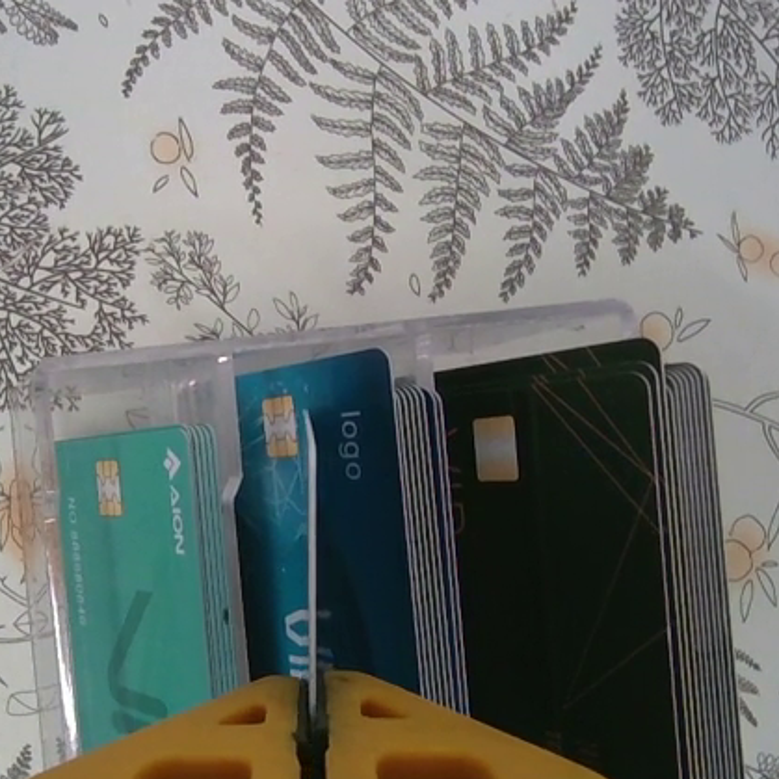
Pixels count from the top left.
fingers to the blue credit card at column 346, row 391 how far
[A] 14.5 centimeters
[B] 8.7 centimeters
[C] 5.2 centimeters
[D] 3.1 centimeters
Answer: [C]
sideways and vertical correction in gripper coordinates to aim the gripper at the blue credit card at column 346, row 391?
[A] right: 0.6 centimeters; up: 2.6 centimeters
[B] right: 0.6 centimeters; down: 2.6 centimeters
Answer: [A]
